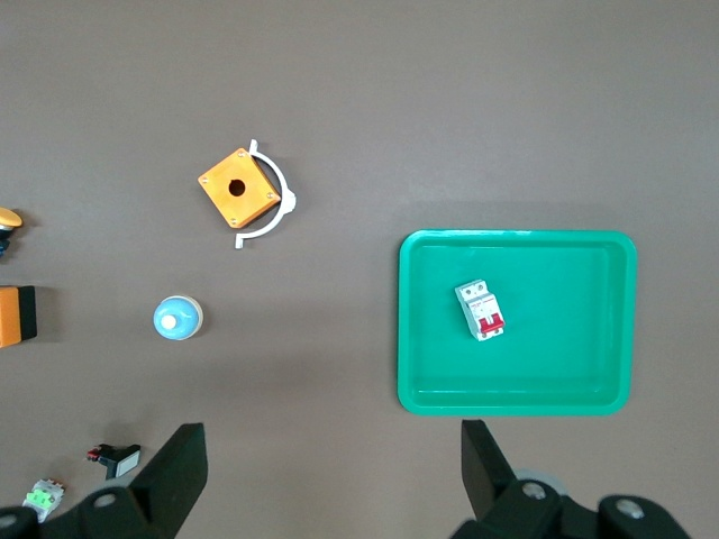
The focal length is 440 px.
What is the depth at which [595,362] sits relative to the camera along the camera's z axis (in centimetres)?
63.7

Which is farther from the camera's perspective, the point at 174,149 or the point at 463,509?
the point at 463,509

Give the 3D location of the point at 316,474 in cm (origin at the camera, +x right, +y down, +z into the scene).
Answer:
(-6.9, 30.4, 64.8)

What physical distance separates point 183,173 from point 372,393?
41.7 cm

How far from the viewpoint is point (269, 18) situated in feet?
1.963

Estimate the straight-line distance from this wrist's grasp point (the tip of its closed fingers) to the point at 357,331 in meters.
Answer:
0.470

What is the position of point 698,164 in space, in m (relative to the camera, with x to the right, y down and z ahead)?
(0.482, -0.153, 0.618)

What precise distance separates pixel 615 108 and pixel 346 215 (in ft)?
1.345

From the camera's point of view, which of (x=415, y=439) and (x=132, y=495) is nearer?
(x=132, y=495)

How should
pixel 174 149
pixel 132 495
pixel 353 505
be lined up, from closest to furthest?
pixel 132 495 < pixel 174 149 < pixel 353 505

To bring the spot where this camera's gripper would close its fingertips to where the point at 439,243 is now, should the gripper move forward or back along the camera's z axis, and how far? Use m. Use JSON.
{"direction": "forward", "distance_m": 0.451}

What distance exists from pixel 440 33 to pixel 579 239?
34.6 centimetres

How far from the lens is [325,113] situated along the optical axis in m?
0.609

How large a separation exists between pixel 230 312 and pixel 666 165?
66.2 centimetres

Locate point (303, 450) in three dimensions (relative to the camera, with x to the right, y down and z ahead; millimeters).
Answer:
(-87, 268, 645)

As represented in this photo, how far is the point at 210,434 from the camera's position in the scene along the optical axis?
0.642 meters

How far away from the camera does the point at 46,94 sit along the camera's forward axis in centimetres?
60.4

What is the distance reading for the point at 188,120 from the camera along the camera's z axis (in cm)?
60.8

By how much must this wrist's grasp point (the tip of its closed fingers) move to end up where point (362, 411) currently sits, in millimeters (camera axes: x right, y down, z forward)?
(11, 147, 478)

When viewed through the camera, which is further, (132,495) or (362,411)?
(362,411)

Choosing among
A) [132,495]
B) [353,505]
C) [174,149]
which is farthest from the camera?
[353,505]

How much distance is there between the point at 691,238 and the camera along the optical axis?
0.625 m

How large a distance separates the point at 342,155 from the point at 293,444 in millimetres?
428

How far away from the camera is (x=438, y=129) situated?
0.612m

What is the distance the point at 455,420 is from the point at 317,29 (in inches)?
23.39

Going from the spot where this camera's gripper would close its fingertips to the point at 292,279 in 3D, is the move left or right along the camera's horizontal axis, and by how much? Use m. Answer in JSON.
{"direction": "left", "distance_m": 0.089}

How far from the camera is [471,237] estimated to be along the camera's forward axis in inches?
23.59
